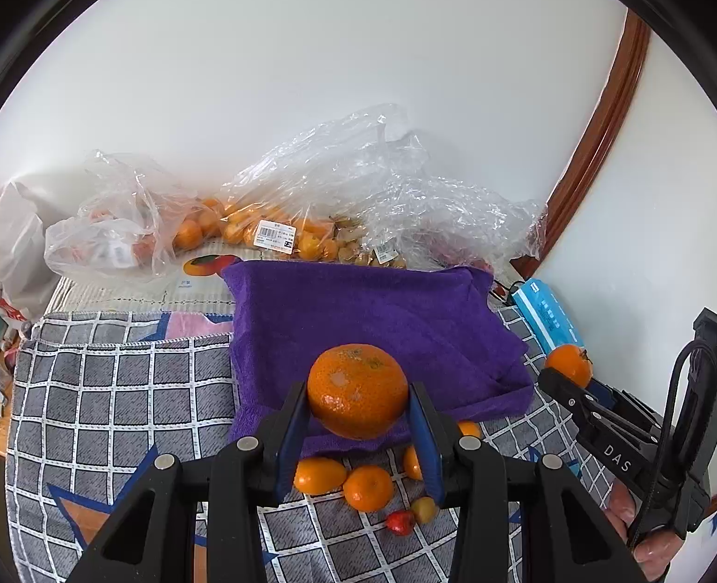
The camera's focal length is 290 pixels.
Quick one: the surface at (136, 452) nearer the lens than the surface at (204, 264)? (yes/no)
Yes.
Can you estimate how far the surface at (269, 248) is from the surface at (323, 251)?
Approx. 3 inches.
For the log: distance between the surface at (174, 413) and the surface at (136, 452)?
Approx. 2 inches.
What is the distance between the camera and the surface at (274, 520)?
Approx. 6 inches.
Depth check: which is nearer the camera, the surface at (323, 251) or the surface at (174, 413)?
The surface at (174, 413).
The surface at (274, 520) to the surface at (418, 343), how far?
Approx. 10 inches.
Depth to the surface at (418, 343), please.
Approx. 13 inches.
